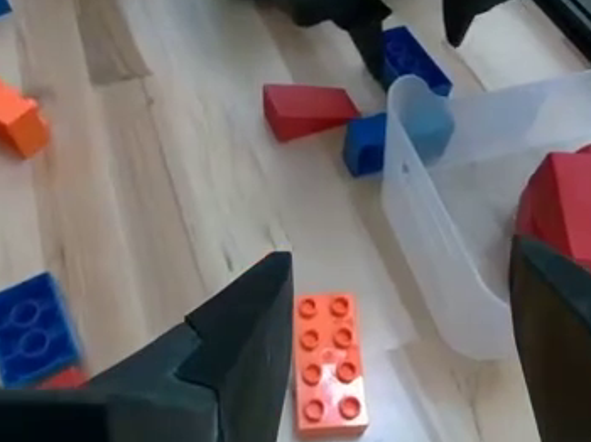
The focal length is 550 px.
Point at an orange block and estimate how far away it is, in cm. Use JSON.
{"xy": [328, 366], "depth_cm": 25.8}
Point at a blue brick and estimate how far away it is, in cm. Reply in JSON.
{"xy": [36, 348], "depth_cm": 25.0}
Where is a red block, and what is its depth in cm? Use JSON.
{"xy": [306, 110], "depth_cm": 35.0}
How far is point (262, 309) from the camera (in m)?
0.08
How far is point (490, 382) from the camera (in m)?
0.28
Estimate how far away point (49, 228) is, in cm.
30.8
